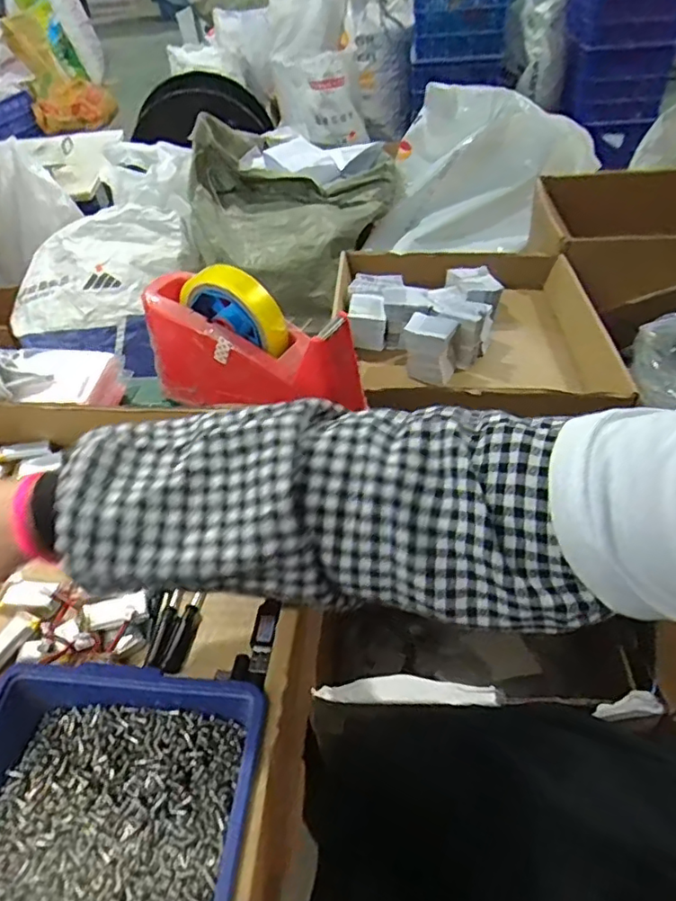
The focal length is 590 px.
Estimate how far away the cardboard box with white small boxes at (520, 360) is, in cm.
83.9
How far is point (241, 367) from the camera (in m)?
0.462
